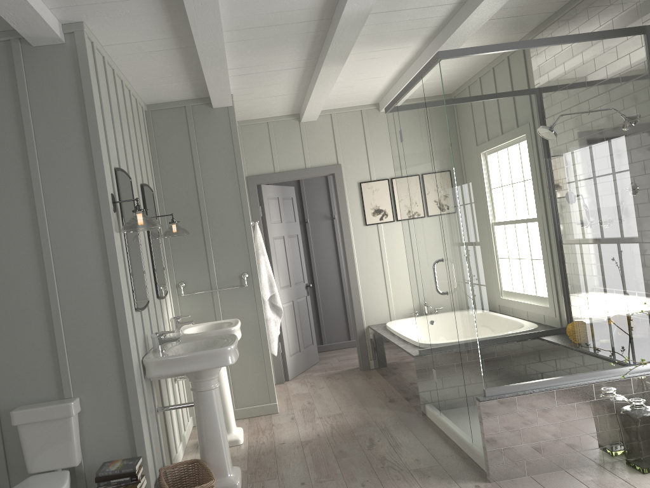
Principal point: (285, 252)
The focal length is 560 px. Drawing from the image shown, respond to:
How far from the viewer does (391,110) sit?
4.12m

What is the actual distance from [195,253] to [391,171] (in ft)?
7.82

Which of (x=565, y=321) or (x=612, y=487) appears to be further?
(x=565, y=321)

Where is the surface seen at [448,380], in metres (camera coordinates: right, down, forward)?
(1.07, 0.84, 3.70)

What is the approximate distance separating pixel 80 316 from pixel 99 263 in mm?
304

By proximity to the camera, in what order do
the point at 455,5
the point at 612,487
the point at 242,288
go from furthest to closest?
the point at 242,288
the point at 455,5
the point at 612,487

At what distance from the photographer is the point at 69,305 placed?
3.04 meters

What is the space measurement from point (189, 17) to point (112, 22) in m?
0.48

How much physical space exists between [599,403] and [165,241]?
3.38m

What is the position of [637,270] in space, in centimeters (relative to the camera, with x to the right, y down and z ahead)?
(197, 10, 313)

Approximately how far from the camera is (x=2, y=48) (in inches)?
119

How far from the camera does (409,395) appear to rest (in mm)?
4587

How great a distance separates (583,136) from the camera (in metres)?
3.11

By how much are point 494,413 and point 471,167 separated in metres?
1.35

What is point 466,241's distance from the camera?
308 centimetres

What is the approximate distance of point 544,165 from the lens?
3.10 metres

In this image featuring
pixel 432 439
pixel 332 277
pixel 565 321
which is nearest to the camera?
pixel 565 321

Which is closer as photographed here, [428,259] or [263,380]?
[428,259]

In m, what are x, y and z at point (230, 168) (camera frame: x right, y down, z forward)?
(-0.48, -0.73, 4.84)

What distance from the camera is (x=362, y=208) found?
5946mm

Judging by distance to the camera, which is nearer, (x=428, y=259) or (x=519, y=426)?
(x=519, y=426)

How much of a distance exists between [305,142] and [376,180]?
2.79 ft

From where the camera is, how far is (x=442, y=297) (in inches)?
141
